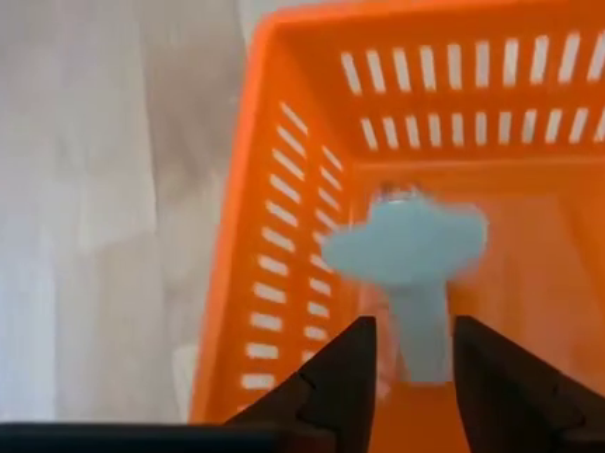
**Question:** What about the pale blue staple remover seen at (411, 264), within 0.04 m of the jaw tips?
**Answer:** Yes.

